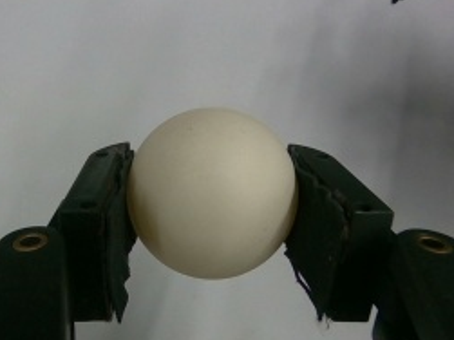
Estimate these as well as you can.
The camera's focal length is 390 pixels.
1. Distance of the ball from the lens? Round it. Don't use digits.
Seven centimetres
2. Do you know how wide the ball is? Round it. Don't use digits.
Three centimetres
